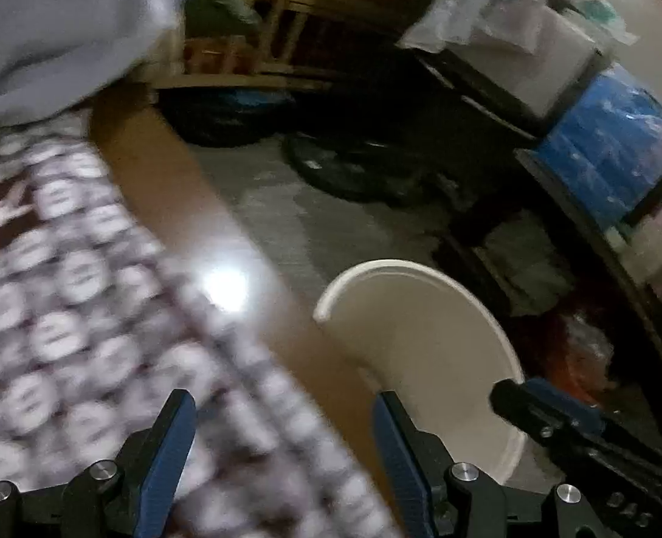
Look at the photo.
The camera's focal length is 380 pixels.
how far away is the surface at (439, 326) from the camera in this shot
=> I'd say 46.1 cm.
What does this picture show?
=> It shows a patterned fabric surface with a brown wooden edge beside an open white bin, in a dim, cluttered room.
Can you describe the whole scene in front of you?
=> A fabric with pale round shapes covers a surface on the left, bordered by a shiny brown edge, and a white bin stands next to it. Behind them is a dim grey floor with dark objects, a slatted wooden frame and a cluttered area holding a blue item and plastic wrapping. My black and blue gripper fingers are visible along the bottom.
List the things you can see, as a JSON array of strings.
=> ["patterned fabric", "brown wooden edge", "white round bin", "grey cloth", "blue plastic-looking item", "clear plastic wrapping", "dark objects on the floor", "wooden slatted frame", "black and blue gripper fingers"]
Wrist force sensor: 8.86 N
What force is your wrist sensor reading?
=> My wrist force sensor reads 8.86 N.
